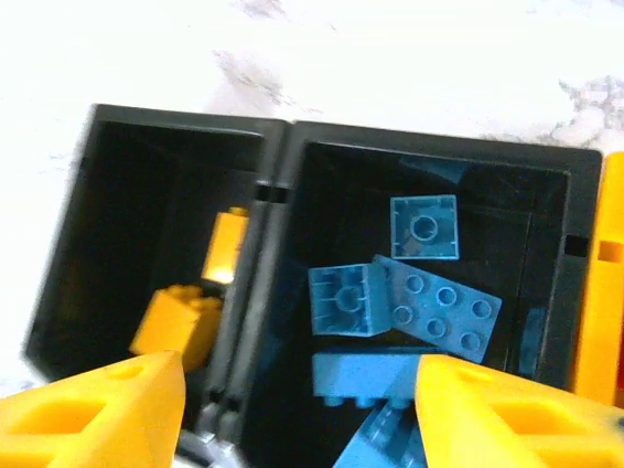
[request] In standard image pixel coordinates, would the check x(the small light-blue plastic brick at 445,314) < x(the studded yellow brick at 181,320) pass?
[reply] no
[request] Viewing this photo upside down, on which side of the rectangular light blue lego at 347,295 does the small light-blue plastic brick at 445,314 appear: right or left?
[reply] left
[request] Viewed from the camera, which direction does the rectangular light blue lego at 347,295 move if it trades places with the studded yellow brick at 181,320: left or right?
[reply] left
